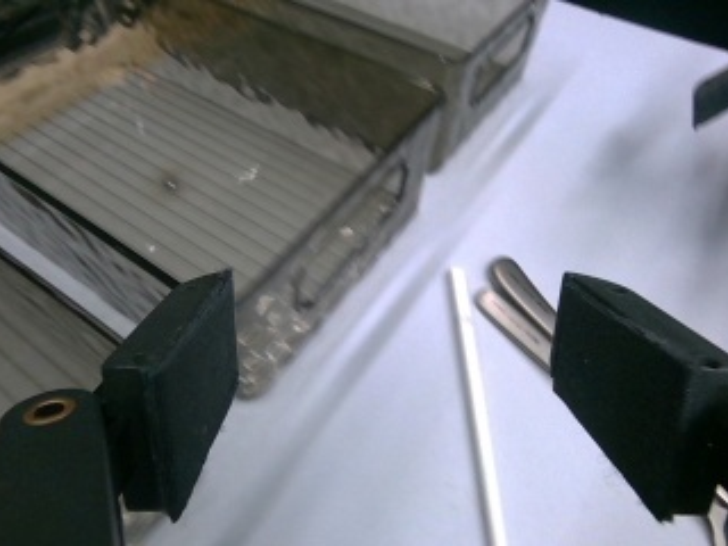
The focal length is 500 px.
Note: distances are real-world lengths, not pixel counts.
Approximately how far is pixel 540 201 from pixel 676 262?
0.08m

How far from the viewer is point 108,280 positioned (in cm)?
20.7

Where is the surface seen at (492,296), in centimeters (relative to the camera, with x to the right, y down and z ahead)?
(6.5, 1.2, 25.2)

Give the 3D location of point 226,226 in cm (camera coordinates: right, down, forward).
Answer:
(-7.6, -2.6, 27.2)

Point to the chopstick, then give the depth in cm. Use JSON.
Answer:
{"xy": [474, 387], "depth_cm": 22.6}

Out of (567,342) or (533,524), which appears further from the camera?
(533,524)

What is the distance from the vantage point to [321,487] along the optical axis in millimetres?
196

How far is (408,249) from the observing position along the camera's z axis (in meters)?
0.27

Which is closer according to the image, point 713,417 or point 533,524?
point 713,417

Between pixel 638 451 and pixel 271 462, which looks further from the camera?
pixel 271 462

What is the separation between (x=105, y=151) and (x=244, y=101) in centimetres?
9.2

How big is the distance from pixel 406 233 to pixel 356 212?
0.09 metres

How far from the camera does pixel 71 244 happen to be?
0.653 ft

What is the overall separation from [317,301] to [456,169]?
147 mm

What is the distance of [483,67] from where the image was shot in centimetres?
28.0

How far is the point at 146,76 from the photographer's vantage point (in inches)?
13.78

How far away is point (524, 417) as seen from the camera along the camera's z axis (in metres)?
0.22

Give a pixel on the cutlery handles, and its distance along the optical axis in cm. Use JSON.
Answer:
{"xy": [517, 299], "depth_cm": 25.1}

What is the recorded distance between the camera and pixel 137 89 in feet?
1.11
